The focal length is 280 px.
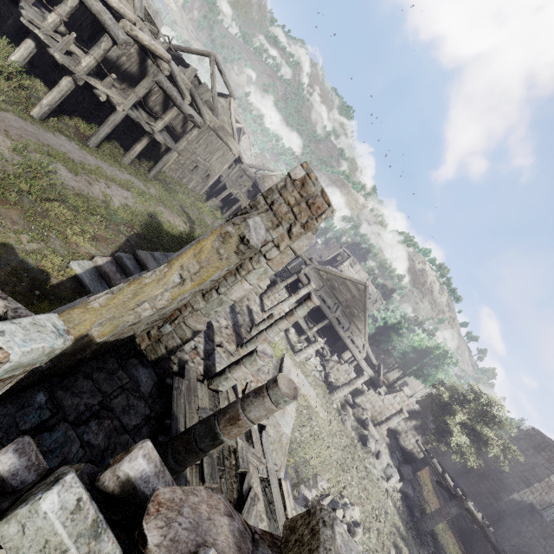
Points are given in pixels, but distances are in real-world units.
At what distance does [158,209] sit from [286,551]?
16544 mm

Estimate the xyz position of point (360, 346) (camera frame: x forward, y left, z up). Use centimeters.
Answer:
(2366, -713, -595)

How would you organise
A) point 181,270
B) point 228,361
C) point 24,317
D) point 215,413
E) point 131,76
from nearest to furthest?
point 24,317
point 215,413
point 181,270
point 228,361
point 131,76

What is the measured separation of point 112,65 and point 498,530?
38.8 m

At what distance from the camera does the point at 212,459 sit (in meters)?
6.23

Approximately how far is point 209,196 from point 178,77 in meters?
15.2

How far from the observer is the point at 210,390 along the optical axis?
7879 mm

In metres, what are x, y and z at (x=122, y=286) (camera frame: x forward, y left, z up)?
(4.90, 2.73, -0.18)

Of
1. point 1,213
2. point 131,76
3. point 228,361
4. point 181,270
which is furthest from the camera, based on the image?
point 131,76

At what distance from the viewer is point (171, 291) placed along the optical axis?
535 cm

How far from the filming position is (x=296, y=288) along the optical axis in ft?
83.4

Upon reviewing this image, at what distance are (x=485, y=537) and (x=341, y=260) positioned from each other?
130ft

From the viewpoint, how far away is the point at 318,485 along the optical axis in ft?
35.8

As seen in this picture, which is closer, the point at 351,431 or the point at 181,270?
the point at 181,270

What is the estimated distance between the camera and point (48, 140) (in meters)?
10.6

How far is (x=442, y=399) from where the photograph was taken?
70.4ft

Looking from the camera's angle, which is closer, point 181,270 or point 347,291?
point 181,270

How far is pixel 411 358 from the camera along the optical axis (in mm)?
32250

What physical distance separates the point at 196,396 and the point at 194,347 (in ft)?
7.39

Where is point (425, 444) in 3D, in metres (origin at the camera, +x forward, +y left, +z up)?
(20.61, -11.05, -12.46)

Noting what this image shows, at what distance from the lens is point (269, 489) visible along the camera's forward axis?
23.6ft

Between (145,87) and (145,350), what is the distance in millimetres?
12730
